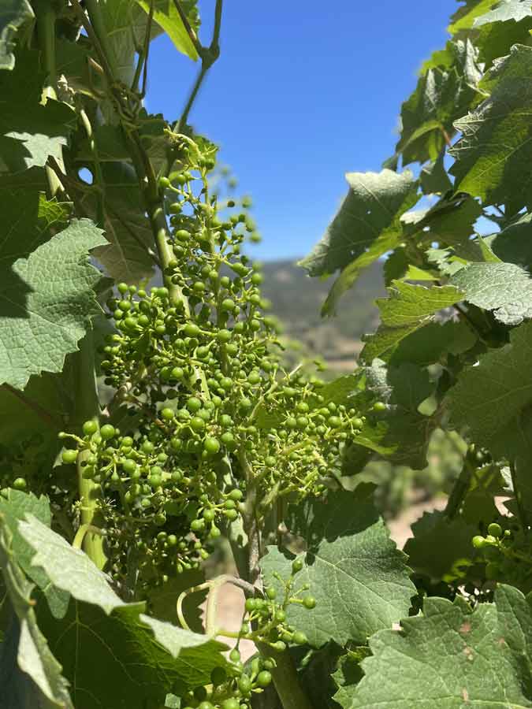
Input: What's the length of the vector from point (x=492, y=362) to the pale green grape bunch @ (x=202, y=395)? (in millimeters) A rough figure will do.
Output: Between point (x=492, y=362) and the pale green grape bunch @ (x=202, y=395), the distance is 159 mm.
Input: does the pale green grape bunch @ (x=202, y=395) exceed 900 mm in distance from the camera
(Y/N)
Output: N
Input: So how far away from us is the grape leaf @ (x=343, y=569) in this picture? (in millimeters) A rough figure will do.
Output: The grape leaf @ (x=343, y=569) is at a depth of 541 mm.
Input: Find the distance between point (x=332, y=598) and the grape leaf @ (x=343, y=569). (in millimeters) A rough figure will do.
Output: Point (x=332, y=598) and the grape leaf @ (x=343, y=569) are 16 mm apart.
Input: Please report the distance between the lens and point (x=43, y=306). (in millimeters) A rough figure will do.
Output: Point (x=43, y=306) is at a depth of 527 mm.
